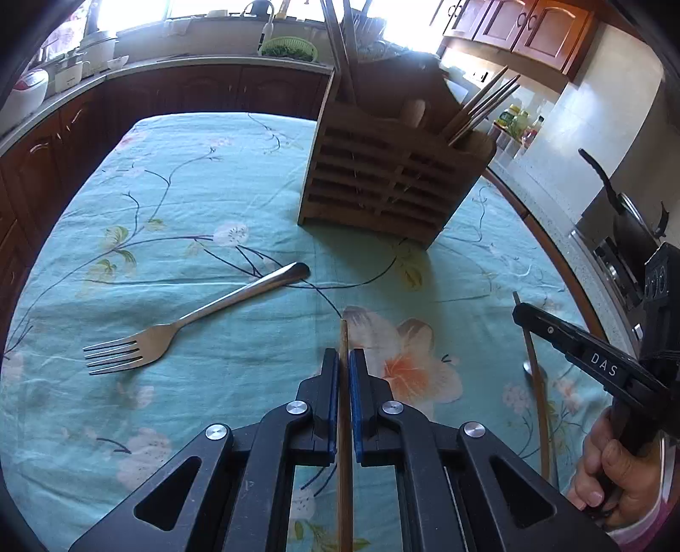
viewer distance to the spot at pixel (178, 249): 20 cm
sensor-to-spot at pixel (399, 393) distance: 17 cm
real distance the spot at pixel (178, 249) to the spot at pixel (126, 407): 13 cm
